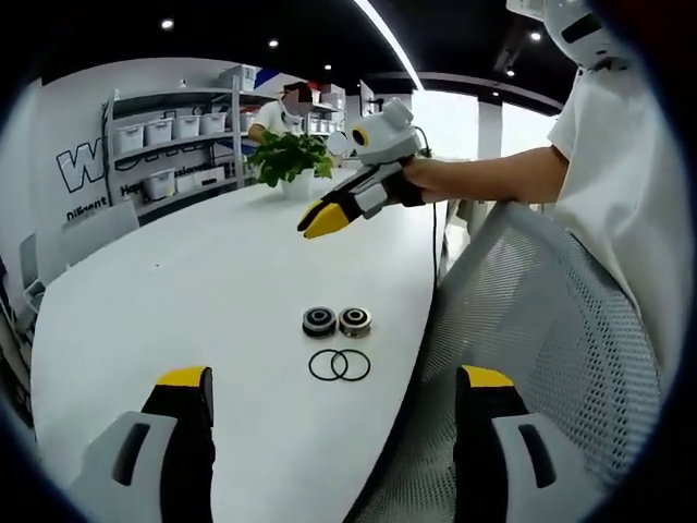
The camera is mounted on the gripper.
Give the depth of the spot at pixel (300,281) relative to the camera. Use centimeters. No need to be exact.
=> The spot at pixel (300,281) sits about 39 cm away.
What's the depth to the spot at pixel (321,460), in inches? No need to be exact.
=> Close to 6 in.
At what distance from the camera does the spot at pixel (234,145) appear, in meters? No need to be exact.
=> It's roughly 2.12 m from the lens.
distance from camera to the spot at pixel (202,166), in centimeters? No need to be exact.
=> 235 cm.
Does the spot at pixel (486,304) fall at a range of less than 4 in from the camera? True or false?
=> false
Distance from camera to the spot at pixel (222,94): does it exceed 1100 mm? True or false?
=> true
